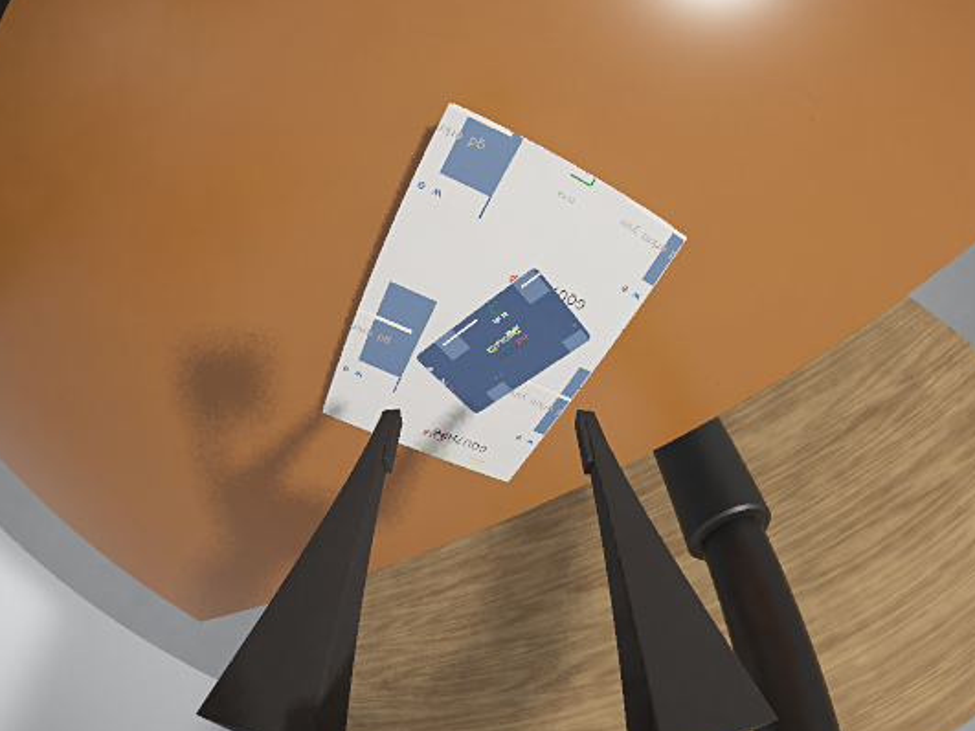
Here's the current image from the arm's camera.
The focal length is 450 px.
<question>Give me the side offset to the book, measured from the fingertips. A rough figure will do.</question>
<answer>1 centimeter left</answer>
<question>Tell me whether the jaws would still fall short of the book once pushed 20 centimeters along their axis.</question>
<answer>no</answer>
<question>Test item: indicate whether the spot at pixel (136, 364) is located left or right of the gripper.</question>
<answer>left</answer>
